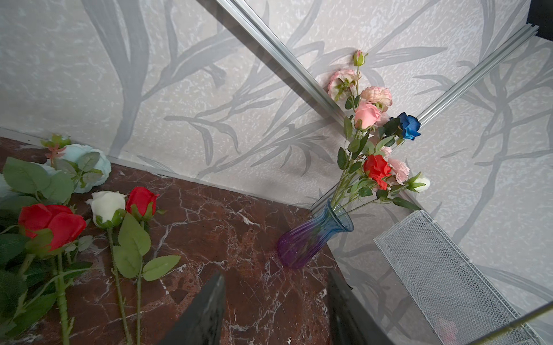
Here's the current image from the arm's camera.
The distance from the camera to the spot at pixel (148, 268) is 0.32 m.
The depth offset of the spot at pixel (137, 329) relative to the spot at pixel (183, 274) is -0.09 m.
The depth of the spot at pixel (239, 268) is 0.47 m.
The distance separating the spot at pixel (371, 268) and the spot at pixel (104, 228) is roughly 0.84 m.
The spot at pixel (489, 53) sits 0.64 m from the camera.
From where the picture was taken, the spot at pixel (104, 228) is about 0.33 m away.
